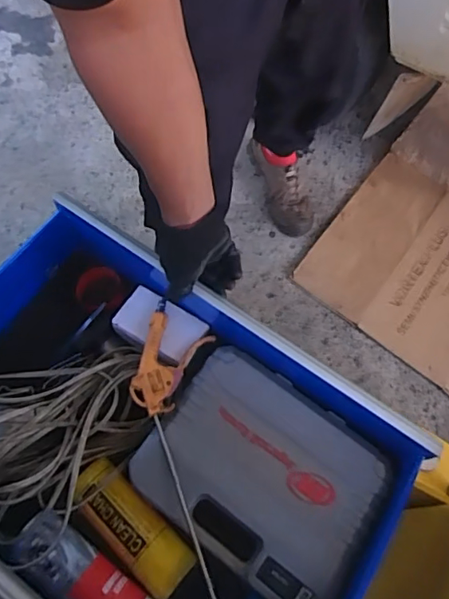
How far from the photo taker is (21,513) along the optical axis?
0.649m

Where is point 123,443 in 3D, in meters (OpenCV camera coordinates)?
(-0.129, 0.179, 0.712)

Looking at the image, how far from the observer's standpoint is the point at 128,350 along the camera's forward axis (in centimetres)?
75.2

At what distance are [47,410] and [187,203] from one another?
324 millimetres

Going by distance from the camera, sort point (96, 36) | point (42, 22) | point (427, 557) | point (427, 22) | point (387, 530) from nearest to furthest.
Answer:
point (96, 36), point (387, 530), point (427, 557), point (427, 22), point (42, 22)

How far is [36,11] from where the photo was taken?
154.4cm

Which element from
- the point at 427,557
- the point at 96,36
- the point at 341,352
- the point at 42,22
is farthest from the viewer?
the point at 42,22

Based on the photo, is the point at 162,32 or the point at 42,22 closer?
the point at 162,32

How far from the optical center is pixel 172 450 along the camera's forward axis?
0.652 m

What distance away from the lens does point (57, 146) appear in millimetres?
1334

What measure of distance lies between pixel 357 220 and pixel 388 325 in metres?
0.276

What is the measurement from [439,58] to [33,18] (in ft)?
4.081

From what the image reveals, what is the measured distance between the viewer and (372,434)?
26.83 inches

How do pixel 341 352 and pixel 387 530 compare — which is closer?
pixel 387 530

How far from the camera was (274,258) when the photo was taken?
1.254 meters

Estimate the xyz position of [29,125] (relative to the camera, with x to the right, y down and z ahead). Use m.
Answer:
(-0.520, -0.469, 1.363)

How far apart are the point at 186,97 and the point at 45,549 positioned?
50.5 centimetres

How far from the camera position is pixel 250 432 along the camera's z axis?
673 millimetres

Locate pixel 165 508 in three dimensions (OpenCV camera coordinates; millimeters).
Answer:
(-67, 237, 652)

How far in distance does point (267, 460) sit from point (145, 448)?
147 mm

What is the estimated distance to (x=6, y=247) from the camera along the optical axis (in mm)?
1179

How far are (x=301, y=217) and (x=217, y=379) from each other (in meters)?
0.666

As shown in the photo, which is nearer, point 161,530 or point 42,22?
point 161,530
